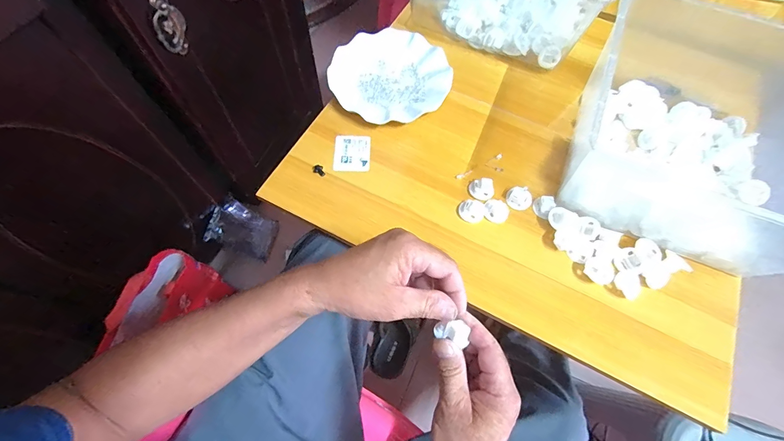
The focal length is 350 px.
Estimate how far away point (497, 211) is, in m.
0.46
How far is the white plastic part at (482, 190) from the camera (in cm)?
47.9
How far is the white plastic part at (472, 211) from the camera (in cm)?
46.8
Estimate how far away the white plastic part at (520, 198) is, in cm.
47.7
